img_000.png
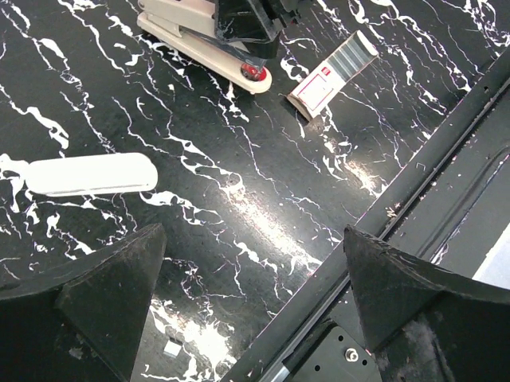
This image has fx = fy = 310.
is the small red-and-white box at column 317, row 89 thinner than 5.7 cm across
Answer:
yep
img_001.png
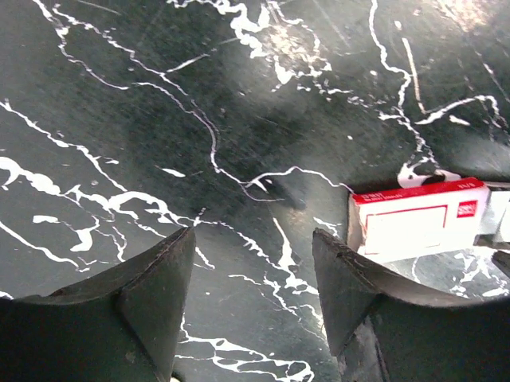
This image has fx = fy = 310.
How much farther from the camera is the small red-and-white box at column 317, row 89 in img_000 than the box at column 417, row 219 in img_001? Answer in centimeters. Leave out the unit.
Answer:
20.4
